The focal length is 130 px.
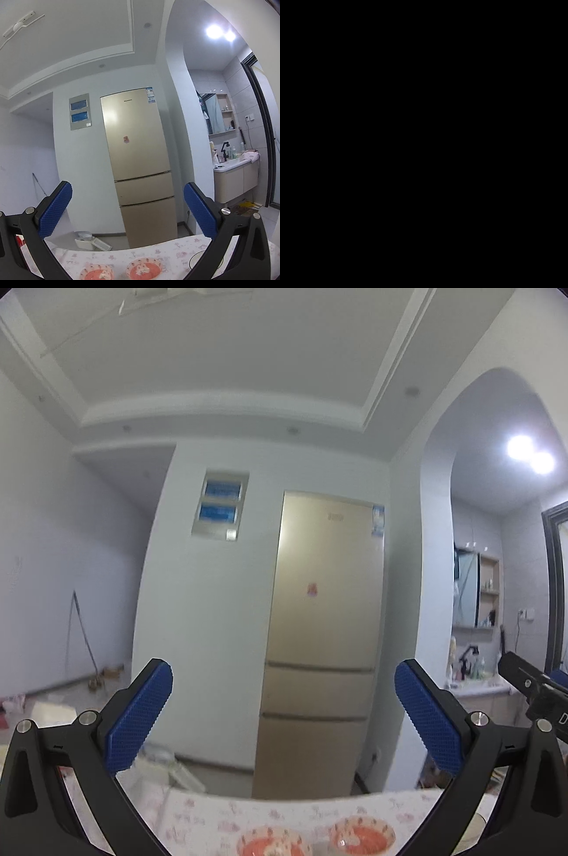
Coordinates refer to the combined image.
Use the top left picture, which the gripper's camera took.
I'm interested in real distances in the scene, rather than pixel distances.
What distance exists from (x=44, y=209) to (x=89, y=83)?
2.026 metres

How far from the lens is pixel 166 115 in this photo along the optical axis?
172.6 centimetres

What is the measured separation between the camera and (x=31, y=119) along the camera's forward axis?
7.968 feet

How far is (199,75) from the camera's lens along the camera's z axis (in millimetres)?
1799

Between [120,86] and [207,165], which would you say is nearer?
[207,165]

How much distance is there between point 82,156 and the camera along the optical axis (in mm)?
1631

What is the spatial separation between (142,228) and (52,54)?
2.346 metres

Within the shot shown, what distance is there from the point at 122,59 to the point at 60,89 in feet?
3.575

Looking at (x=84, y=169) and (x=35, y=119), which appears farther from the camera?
(x=35, y=119)

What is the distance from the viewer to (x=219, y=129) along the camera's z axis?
167.9cm

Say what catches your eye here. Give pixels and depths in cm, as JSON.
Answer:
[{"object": "bathroom vanity", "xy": [235, 178], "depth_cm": 119.5}, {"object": "gold fridge", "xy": [138, 161], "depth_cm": 113.9}, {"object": "white bin", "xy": [89, 239], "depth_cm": 120.6}, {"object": "table", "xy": [127, 254], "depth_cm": 41.6}]

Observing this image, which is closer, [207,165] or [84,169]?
[207,165]

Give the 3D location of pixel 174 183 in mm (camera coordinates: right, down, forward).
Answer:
(466, 569, 1635)

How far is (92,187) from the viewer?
1.594 meters

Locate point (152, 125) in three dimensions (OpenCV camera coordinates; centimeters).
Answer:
(11.0, -13.4, 117.9)

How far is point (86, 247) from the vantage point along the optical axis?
3.806 ft

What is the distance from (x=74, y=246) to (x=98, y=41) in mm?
2770

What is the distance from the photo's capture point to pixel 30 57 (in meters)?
1.050
